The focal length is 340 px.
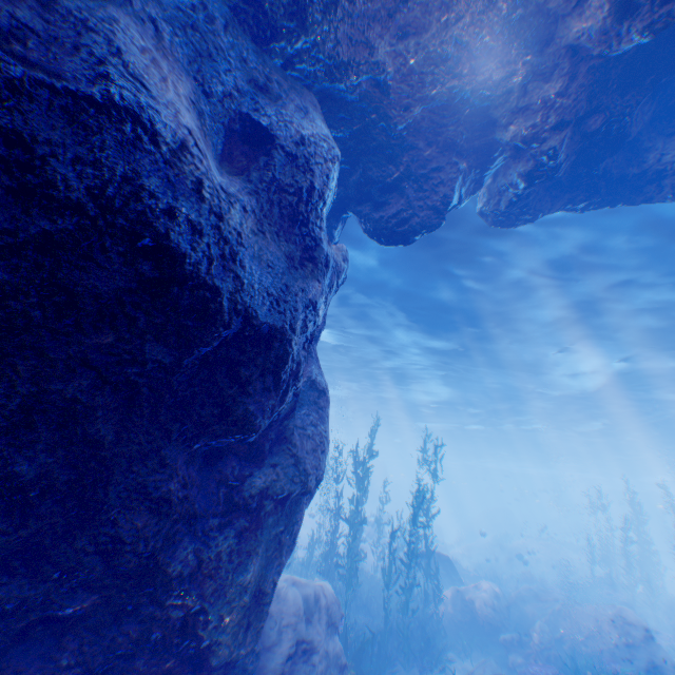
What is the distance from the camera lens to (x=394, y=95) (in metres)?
5.25

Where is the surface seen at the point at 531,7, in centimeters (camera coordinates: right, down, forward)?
(255, -435, 445)

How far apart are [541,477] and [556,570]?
4326 centimetres

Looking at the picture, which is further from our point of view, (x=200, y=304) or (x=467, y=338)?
(x=467, y=338)

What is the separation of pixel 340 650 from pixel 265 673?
2.24m

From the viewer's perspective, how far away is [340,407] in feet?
117

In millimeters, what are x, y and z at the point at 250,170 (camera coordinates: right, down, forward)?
(-1080, -2074, 4188)

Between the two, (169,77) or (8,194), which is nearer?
(8,194)

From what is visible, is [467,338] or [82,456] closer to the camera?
[82,456]

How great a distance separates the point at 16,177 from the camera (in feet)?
6.67

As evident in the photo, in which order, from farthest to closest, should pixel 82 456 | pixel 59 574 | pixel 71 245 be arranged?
pixel 59 574, pixel 82 456, pixel 71 245

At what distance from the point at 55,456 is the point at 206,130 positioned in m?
3.48

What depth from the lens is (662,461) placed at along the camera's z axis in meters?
37.2

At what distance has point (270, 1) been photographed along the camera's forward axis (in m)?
4.00

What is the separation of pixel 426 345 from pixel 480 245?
8.31m

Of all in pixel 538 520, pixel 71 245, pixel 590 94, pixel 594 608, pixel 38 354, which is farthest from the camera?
pixel 538 520

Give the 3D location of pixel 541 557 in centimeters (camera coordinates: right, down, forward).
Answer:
(1899, 2046, 3141)

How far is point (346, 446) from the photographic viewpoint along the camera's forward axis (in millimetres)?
66375

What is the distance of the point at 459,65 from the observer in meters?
4.95

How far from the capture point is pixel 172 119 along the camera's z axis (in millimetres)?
2883

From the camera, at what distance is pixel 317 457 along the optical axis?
5707mm

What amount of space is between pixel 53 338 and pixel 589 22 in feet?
22.4

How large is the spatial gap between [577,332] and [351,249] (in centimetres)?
1106
